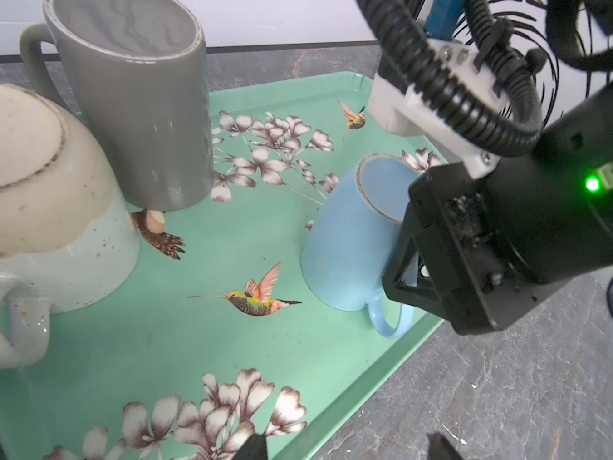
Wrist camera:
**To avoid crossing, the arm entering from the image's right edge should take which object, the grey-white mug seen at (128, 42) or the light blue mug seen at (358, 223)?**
The light blue mug.

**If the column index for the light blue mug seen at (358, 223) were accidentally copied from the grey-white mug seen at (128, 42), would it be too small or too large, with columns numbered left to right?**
Too small.

